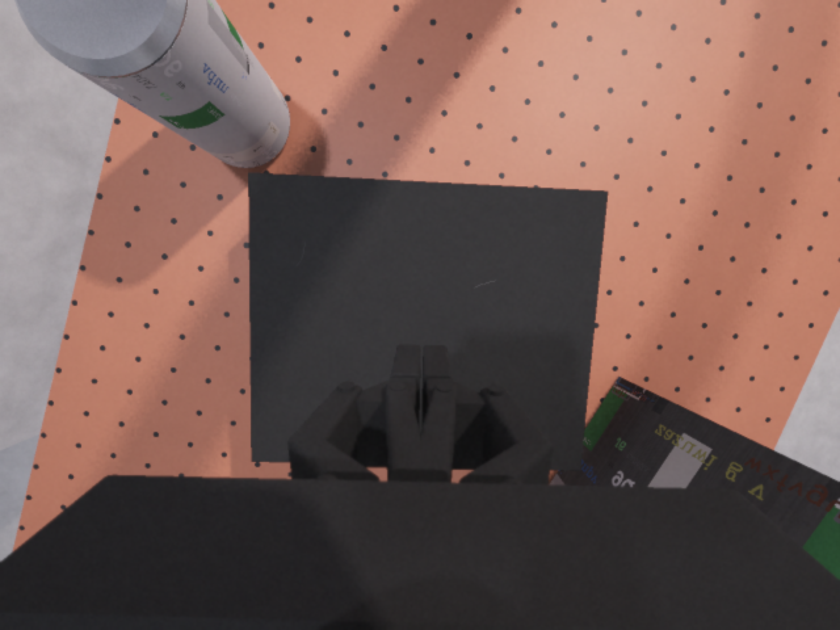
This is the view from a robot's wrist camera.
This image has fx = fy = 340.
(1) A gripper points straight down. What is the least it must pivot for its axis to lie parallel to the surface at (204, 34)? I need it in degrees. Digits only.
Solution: 0
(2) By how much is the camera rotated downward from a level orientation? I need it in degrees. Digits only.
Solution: 84
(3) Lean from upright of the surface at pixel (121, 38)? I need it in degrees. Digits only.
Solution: 90
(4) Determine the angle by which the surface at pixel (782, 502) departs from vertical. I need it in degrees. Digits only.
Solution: 0
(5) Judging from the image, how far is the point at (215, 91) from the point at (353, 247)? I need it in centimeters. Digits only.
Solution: 9.8
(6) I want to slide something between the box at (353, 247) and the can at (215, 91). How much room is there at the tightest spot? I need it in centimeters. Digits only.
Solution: 2.5
